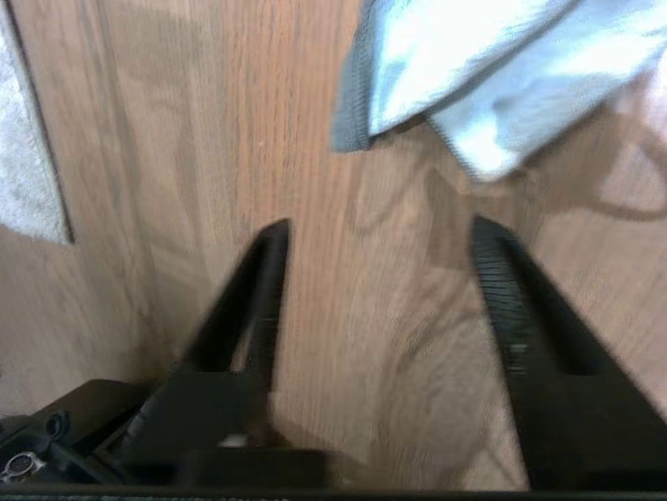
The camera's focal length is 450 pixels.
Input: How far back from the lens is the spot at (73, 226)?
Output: Close to 0.575 m.
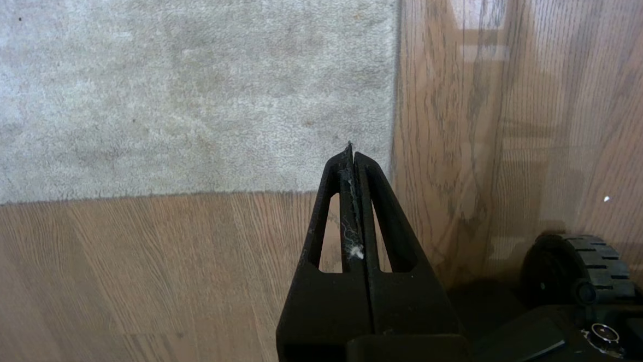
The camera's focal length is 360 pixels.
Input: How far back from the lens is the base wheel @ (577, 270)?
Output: Close to 0.436 m.
